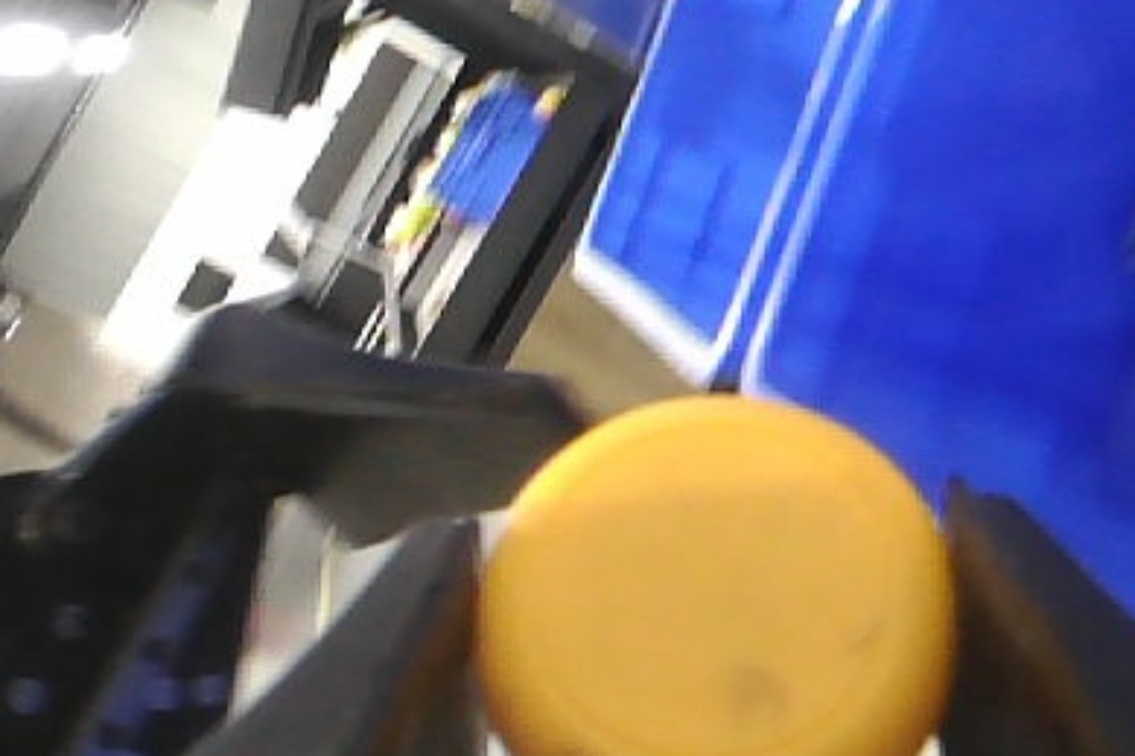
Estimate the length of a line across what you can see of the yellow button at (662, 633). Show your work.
True size ≈ 3.3 cm
Endpoints: (479, 633), (952, 633)
Size in pixels = 952 - 479 = 473 px
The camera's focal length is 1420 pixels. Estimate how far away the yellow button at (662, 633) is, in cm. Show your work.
Depth = focal length · true size / size in pixels = 1420 · 3.3 / 473 = 9.9 cm
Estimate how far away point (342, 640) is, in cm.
9.3
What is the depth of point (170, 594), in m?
0.221
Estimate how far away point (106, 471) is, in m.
0.228
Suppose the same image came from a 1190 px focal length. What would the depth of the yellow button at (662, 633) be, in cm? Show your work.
Depth = focal length · true size / size in pixels = 1190 · 3.3 / 473 = 8.3 cm
